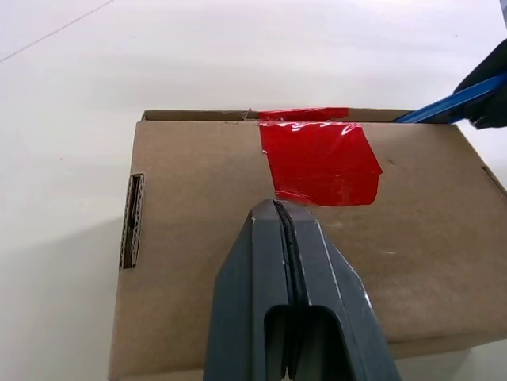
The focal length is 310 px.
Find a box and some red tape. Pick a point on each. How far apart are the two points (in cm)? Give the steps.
Box: at (414, 212), depth ≈ 11.0 cm
Red tape: at (325, 164), depth ≈ 11.9 cm
Difference in the image plane ≈ 3.5 cm
Depth difference = 11.9 - 11.0 = 0.9 cm
Distance = sqrt(difference in the image plane^2 + depth difference^2) = sqrt(3.5^2 + 0.9^2) = 3.6 cm
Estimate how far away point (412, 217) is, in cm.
10.9
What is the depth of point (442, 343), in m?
0.094
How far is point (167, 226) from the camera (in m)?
0.096
